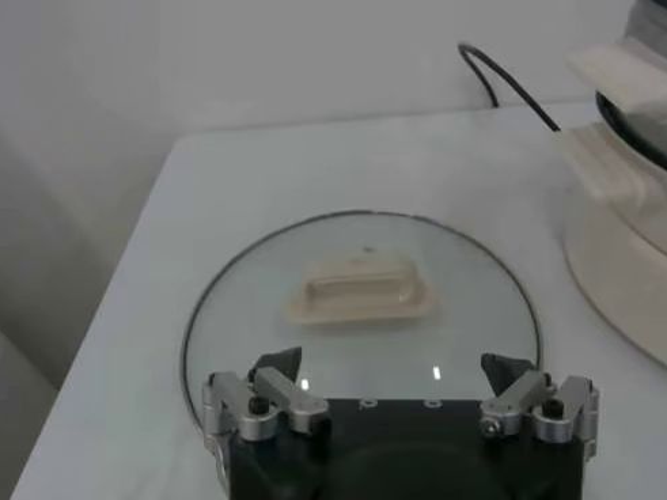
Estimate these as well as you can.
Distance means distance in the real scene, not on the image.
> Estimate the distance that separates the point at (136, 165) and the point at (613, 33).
roughly 0.670 m
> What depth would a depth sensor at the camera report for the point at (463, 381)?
roughly 0.316 m
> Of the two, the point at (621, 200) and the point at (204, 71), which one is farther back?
the point at (204, 71)
